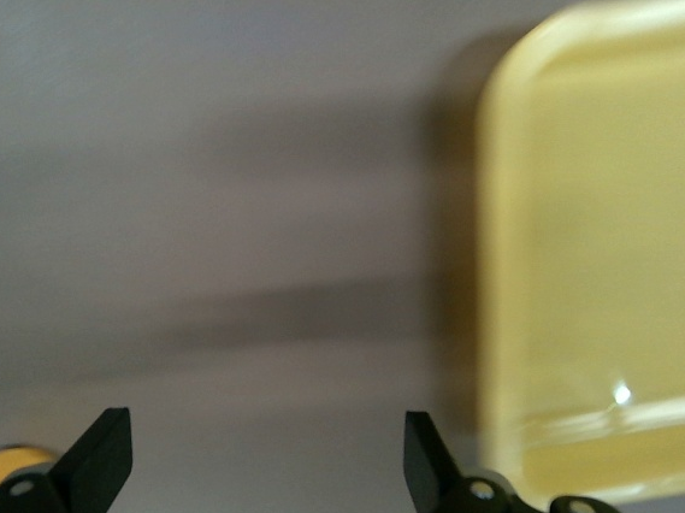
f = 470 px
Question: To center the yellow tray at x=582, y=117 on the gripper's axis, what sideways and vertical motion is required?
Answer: right by 5.5 in and up by 4.6 in

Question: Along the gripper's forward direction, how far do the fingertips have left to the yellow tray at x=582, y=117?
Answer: 2.5 in

